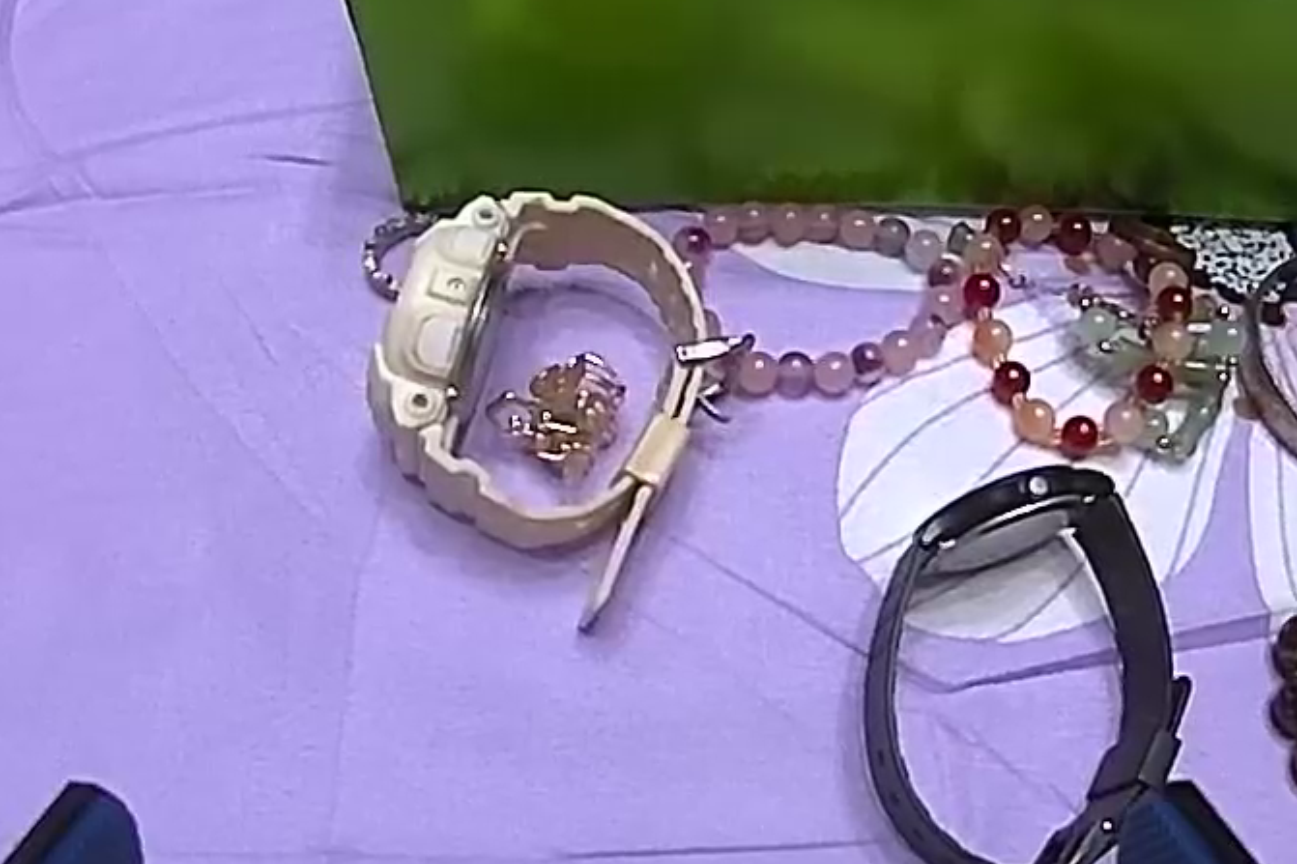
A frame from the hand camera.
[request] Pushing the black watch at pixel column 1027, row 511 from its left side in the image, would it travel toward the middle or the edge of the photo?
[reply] The edge
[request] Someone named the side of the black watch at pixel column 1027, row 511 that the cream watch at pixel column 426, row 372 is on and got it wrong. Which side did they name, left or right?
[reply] Right
